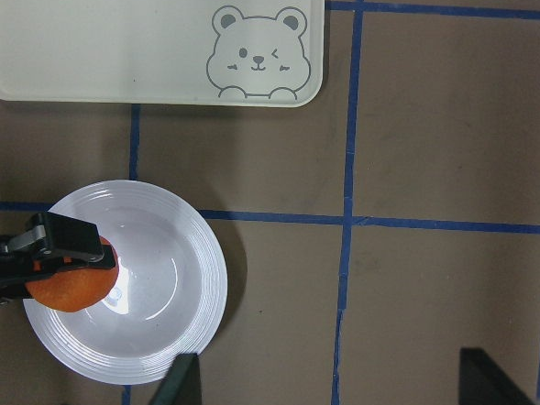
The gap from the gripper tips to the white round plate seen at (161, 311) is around 37.0 cm.
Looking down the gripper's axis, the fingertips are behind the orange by 19.8 cm.
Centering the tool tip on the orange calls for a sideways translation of 20.2 cm to the left.
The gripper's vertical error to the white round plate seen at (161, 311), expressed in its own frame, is 9.9 cm down.
